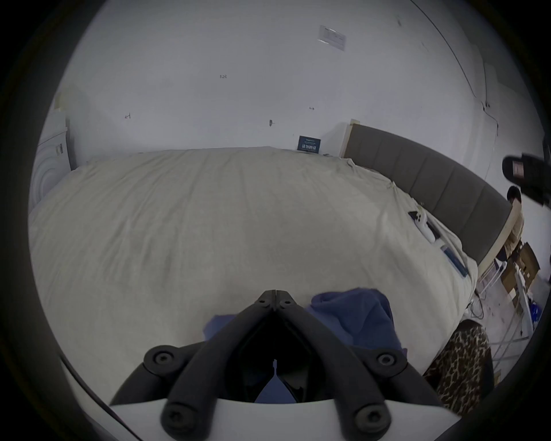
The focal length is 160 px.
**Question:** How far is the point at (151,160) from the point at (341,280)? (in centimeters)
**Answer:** about 88.5 centimeters

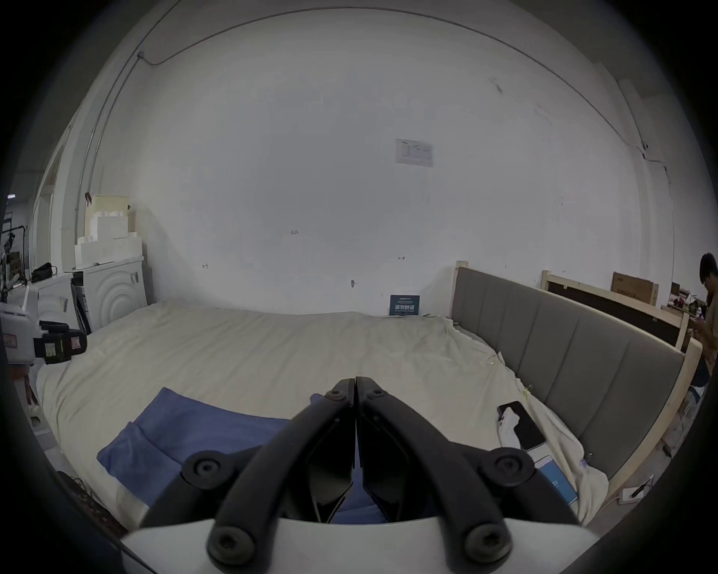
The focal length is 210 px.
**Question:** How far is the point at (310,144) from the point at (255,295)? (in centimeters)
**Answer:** about 96.2 centimeters

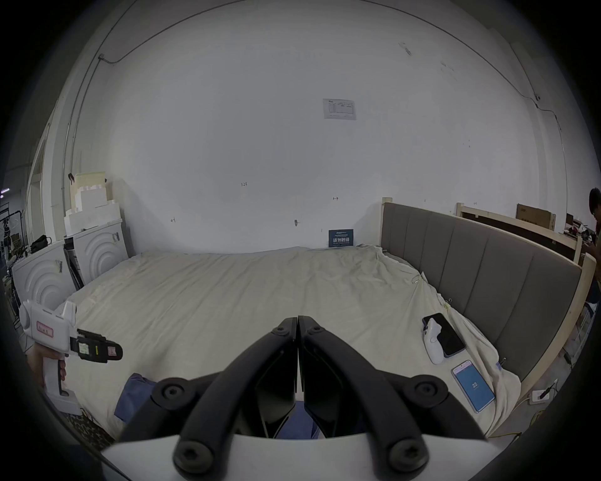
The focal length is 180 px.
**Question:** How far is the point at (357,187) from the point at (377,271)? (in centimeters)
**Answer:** about 62.8 centimeters

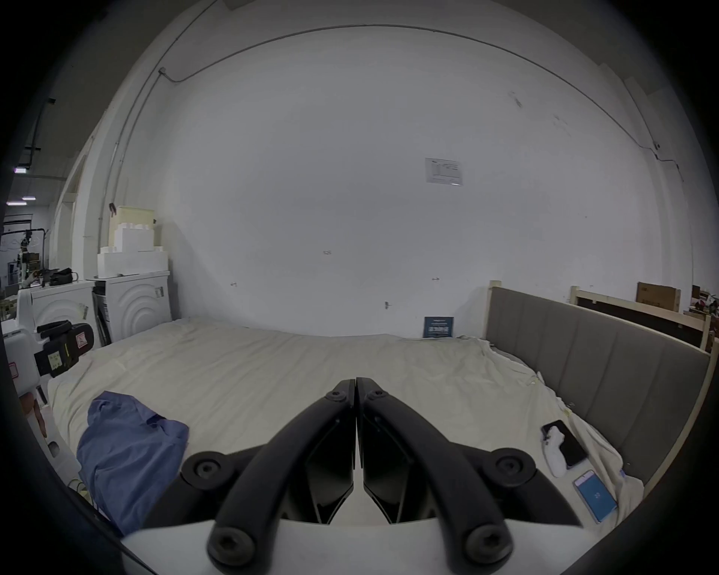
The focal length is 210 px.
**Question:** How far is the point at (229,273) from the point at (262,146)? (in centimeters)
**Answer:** about 87.6 centimeters

